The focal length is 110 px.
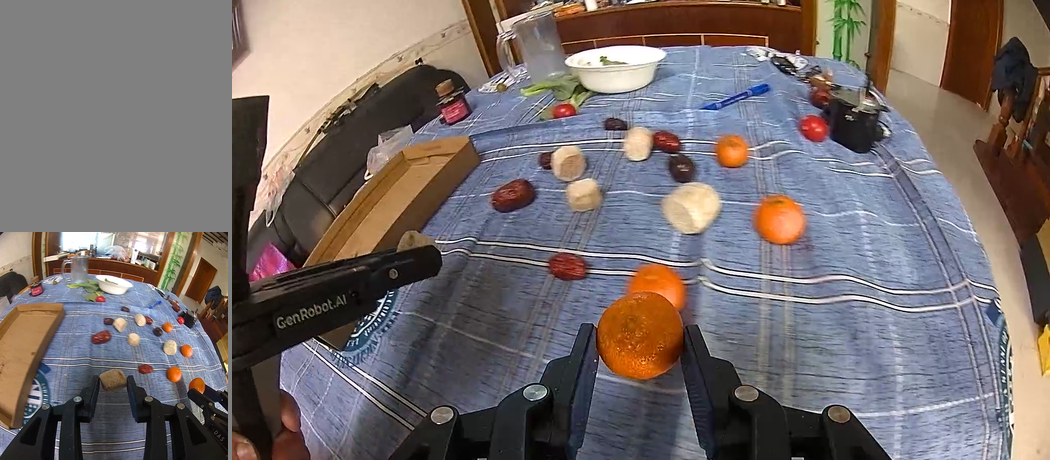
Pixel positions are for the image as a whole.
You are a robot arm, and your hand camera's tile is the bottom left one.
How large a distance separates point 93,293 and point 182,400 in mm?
448

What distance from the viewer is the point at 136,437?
0.126m

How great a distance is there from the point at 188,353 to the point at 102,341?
23.1 centimetres

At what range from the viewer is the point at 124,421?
5.64 inches

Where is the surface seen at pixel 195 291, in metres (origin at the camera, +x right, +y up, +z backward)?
(3.489, 2.388, -3.190)

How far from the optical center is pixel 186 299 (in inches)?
124.32

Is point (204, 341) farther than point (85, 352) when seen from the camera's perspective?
Yes

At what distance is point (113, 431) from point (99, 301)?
13.59 inches

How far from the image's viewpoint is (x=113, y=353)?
22.6cm

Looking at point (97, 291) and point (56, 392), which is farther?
point (97, 291)

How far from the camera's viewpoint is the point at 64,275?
0.388 m

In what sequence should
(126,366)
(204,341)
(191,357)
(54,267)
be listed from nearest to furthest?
(126,366)
(191,357)
(204,341)
(54,267)

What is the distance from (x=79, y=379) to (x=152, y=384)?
0.461 feet

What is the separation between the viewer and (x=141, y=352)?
9.47 inches

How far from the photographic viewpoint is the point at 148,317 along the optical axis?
333mm

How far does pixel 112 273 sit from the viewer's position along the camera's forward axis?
82.4 centimetres

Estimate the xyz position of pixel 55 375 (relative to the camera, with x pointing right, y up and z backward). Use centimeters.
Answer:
(-10.8, -5.3, -17.4)
